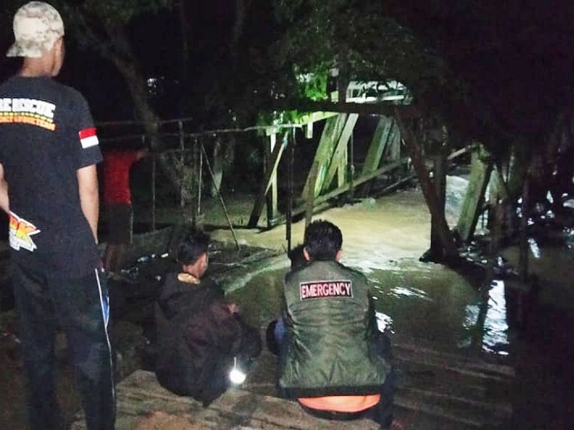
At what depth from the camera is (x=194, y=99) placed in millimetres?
10668

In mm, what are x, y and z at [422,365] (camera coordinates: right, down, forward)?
(1072, 1198, 5310)

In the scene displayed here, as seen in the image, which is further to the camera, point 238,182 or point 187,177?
point 238,182

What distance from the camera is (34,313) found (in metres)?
3.33

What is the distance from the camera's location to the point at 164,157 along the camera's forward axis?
1014 cm

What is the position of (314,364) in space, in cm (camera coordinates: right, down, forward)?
(15, 82, 367)

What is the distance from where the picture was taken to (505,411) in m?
4.48

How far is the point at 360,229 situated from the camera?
37.6ft

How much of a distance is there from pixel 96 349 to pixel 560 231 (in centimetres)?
965

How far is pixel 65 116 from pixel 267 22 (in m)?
8.79

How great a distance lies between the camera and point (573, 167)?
1149cm

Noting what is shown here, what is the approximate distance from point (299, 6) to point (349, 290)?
6.55 meters

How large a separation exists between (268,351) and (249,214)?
23.5 ft

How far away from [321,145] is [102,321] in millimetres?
9028

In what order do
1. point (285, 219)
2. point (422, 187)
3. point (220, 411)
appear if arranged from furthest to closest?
point (285, 219)
point (422, 187)
point (220, 411)

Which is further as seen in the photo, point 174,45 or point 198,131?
point 174,45

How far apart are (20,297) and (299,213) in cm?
898

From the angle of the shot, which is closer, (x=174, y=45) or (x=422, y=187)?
(x=422, y=187)

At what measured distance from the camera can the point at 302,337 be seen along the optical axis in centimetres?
367

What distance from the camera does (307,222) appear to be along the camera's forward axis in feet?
29.3

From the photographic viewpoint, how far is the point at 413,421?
14.3ft

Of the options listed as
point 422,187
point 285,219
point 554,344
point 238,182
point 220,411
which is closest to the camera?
point 220,411

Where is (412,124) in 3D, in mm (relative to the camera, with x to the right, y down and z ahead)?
(1668, -1199, 8902)
